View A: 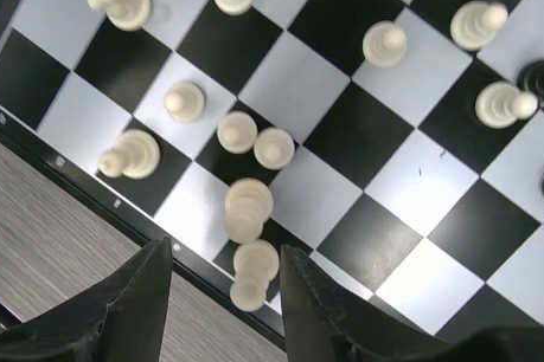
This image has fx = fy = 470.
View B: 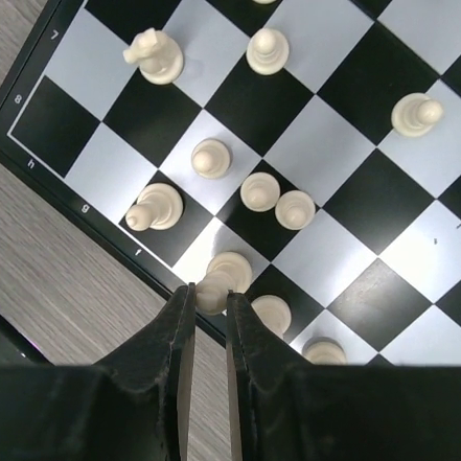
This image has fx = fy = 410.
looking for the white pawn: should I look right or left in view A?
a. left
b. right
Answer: b.
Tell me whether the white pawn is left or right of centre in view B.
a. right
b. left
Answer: b.
